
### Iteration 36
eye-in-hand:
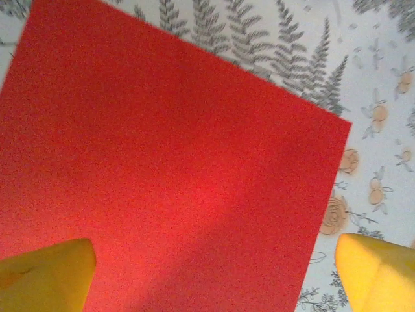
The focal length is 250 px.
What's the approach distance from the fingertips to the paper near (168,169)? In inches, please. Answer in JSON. {"result_in": 2.0}
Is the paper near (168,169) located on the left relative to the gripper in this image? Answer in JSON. {"result": true}

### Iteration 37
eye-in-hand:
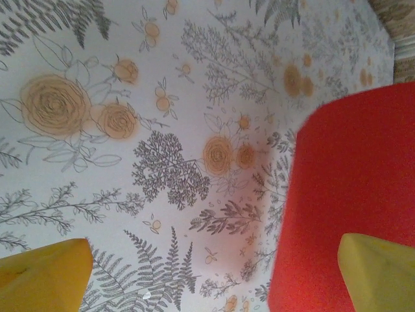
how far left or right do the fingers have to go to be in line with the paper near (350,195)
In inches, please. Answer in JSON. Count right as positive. {"right_in": 3.7}

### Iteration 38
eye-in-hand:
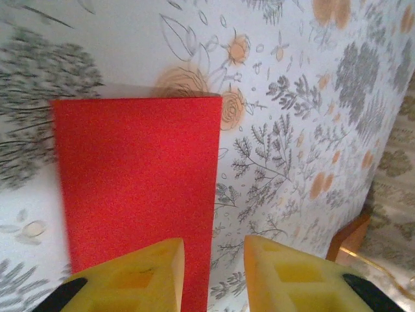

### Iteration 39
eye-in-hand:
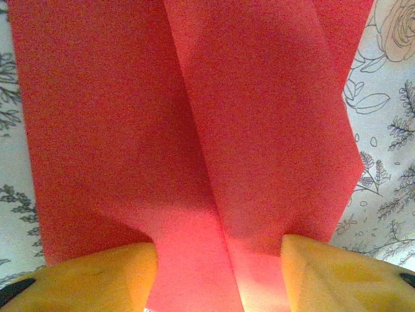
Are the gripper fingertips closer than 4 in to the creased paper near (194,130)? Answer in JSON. {"result": true}

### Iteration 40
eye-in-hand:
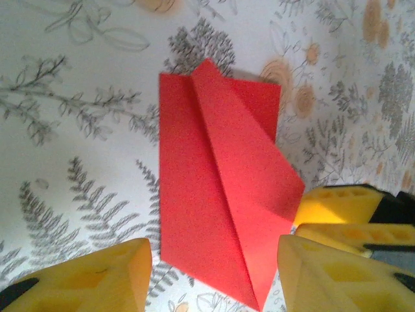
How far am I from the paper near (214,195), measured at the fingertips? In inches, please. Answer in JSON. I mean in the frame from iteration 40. {"result_in": 2.5}
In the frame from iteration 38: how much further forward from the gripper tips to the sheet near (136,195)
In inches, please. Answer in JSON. {"result_in": 1.7}
